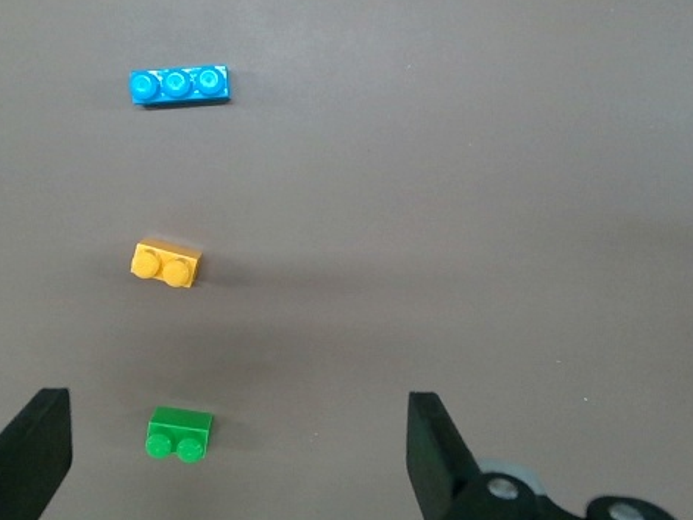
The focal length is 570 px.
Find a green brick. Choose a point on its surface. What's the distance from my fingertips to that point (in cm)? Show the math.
Where the fingertips would meet: pixel (242, 403), depth ≈ 16.4 cm
Green brick: pixel (177, 430), depth ≈ 58.6 cm
Forward = object depth - fingertip depth = 58.6 - 16.4 = 42.2 cm
Right of the fingertips ≈ -9.4 cm
Down from the fingertips ≈ 18.9 cm
Straight-line distance = sqrt(forward^2 + right^2 + down^2) = sqrt(42.2^2 + (-9.4)^2 + 18.9^2) = 47.2 cm
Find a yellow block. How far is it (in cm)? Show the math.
Pixel: (171, 262)
Edges: (135, 255), (196, 271)
Span in the image = sqrt((196 - 135)^2 + (271 - 255)^2) = 63 px
Actual span ≈ 6.2 cm
Depth = focal length * actual span / span in the image = 570 * 6.2 / 63 = 56.1 cm
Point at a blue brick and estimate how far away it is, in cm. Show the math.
Pixel: (193, 84)
Edges: (129, 89), (228, 82)
Span in the image = sqrt((228 - 129)^2 + (89 - 82)^2) = 99 px
Actual span ≈ 9.3 cm
Depth = focal length * actual span / span in the image = 570 * 9.3 / 99 = 53.5 cm
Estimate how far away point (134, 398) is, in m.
0.623
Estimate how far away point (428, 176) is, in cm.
60.5
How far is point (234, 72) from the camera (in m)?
0.593
